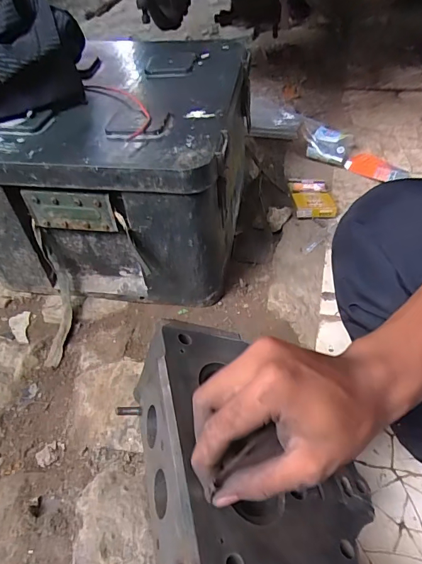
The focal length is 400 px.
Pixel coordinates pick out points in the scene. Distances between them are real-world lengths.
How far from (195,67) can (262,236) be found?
272 mm

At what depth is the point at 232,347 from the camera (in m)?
0.366

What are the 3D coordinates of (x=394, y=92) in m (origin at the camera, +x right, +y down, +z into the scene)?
(0.471, -0.475, 1.090)

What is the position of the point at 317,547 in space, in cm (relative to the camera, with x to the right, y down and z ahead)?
(7.3, 18.2, 25.7)

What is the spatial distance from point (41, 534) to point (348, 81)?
48.86 inches

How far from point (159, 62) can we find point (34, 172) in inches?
11.35

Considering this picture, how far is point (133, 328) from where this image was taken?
578mm

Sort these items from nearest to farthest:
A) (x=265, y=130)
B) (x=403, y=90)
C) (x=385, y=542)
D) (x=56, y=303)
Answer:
(x=385, y=542) → (x=56, y=303) → (x=265, y=130) → (x=403, y=90)

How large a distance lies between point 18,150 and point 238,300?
0.337 meters

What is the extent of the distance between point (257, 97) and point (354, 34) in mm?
513

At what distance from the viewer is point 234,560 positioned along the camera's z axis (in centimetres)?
22.3

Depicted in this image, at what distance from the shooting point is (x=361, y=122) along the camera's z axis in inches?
38.79

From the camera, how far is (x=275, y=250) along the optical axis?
2.169 ft

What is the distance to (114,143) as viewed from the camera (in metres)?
0.485

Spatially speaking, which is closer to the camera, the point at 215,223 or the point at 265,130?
the point at 215,223

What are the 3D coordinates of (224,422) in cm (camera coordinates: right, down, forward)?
(0.8, 8.4, 23.1)

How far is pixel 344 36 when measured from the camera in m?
1.334

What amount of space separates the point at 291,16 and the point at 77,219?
1434 mm

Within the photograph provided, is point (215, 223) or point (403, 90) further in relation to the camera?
point (403, 90)

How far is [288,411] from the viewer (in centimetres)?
22.7

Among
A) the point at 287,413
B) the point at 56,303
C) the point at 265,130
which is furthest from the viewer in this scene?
the point at 265,130

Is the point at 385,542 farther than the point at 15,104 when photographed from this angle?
No

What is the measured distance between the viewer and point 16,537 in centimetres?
36.6
